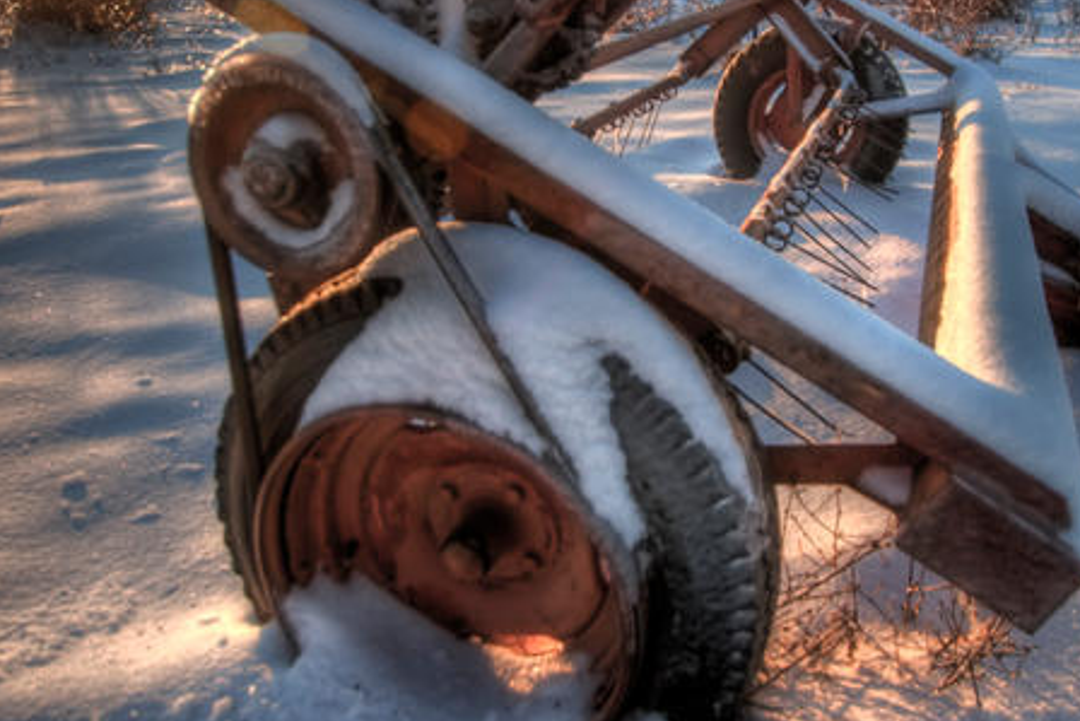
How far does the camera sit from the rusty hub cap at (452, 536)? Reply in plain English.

88.2cm.

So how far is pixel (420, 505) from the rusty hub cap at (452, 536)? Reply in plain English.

Around 6.8cm.

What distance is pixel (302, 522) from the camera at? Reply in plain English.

Around 91.1cm.

